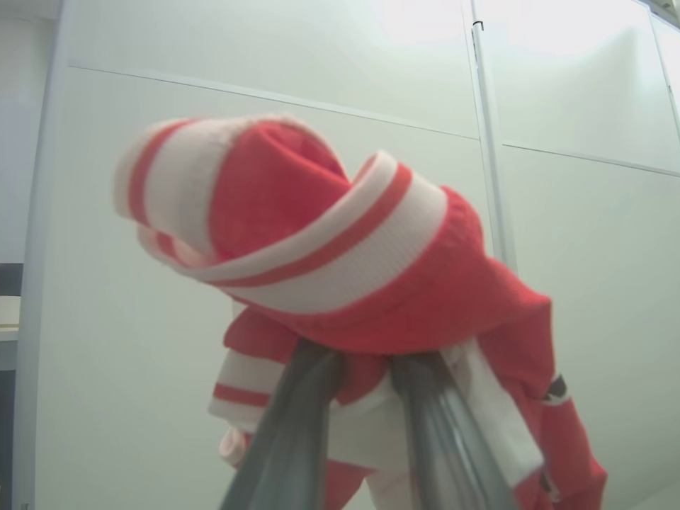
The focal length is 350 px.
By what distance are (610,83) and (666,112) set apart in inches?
12.01

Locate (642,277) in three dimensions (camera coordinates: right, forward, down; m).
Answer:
(0.889, 0.935, 0.068)

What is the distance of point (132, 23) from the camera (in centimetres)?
61.4

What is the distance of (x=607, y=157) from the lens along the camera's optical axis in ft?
3.082

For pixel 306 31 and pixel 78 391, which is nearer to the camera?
pixel 78 391

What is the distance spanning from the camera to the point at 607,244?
90.1 centimetres

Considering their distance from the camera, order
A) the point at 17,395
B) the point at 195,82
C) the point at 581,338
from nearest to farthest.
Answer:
the point at 17,395 → the point at 195,82 → the point at 581,338

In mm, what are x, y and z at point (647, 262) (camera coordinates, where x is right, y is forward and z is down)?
(917, 946, 24)

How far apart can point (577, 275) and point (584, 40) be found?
29.44 inches

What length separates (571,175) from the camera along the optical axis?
0.886 metres

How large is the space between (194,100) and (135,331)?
403 millimetres

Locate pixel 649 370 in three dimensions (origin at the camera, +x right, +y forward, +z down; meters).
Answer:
(0.885, 0.907, 0.333)

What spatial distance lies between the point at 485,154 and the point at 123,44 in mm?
769

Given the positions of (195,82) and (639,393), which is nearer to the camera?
(195,82)

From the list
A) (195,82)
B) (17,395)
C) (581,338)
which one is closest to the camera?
(17,395)

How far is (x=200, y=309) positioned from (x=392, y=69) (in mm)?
648

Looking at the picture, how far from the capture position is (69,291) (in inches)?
20.96

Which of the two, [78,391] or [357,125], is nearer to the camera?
[78,391]

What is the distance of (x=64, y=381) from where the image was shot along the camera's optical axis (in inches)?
20.29

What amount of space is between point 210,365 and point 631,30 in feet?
5.364

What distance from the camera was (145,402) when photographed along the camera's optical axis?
1.786ft

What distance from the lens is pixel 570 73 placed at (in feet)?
3.084

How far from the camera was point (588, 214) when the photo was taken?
2.920 ft
